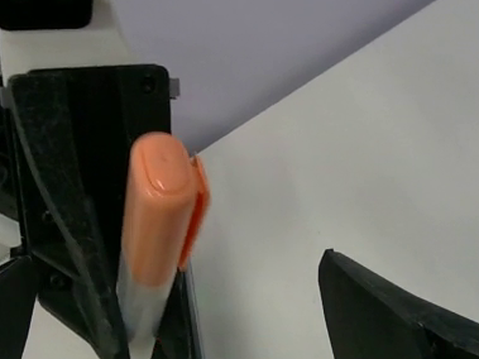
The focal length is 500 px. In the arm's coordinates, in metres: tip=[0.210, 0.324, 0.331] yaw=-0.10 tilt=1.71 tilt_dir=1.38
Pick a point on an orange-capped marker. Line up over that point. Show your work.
Orange-capped marker: at (168, 190)
Spot straight below the gripper: (177, 264)
Offset right in the picture ≈ 0.016 m
Offset up in the picture ≈ -0.003 m
Picture right, in the arm's axes = (cos(yaw), sin(yaw)) = (cos(-0.10), sin(-0.10)) = (0.995, -0.100)
Picture up, in the arm's axes = (-sin(yaw), cos(yaw)) = (0.100, 0.995)
Move = offset right × picture right + offset up × picture up = 0.016 × (0.995, -0.100) + (-0.003) × (0.100, 0.995) = (0.016, -0.005) m
Goal = tip + move = (0.210, 0.324) + (0.016, -0.005) = (0.226, 0.319) m
Distance to move = √(0.016² + (-0.005)²) = 0.017 m
Lined up before moving (within 0.02 m)? 0.017 < 0.02, so yes
